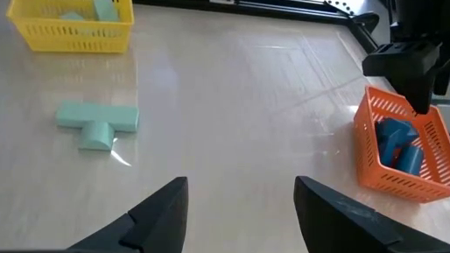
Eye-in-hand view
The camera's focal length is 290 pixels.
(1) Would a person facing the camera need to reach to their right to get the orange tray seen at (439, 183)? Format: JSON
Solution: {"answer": "no"}
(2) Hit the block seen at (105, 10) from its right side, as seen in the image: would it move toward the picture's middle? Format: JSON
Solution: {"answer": "no"}
